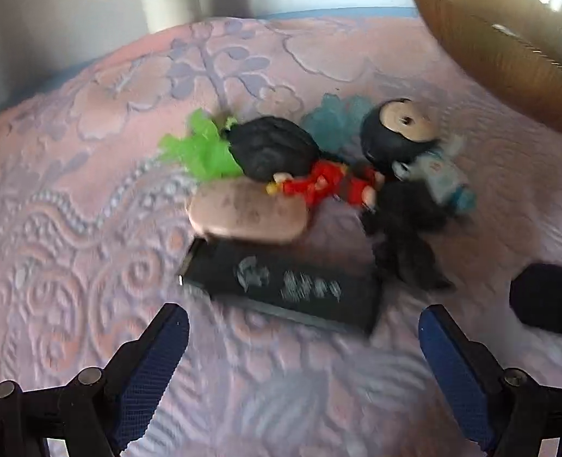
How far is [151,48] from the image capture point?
0.732 ft

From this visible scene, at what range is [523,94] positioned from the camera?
15.0 centimetres

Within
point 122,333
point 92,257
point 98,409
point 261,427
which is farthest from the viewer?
point 92,257

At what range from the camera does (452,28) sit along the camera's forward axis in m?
0.159

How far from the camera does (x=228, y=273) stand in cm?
12.7

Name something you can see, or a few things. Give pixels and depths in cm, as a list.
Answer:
- black box (283, 287): 12.3 cm

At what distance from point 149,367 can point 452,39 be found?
0.232 metres

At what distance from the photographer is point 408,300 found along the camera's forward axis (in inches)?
5.03

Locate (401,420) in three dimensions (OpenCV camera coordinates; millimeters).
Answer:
(43, 70, 102)

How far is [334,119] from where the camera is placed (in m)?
0.155

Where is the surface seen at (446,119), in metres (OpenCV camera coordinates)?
(0.105, -0.069, 0.187)

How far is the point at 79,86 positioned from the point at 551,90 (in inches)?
12.83

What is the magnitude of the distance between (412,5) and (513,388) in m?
0.425

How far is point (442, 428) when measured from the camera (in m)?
0.097

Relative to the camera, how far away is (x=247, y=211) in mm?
146

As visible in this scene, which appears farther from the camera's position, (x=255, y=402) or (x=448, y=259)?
(x=448, y=259)

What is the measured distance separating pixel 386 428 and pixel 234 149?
12.7 centimetres

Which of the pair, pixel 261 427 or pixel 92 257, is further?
pixel 92 257
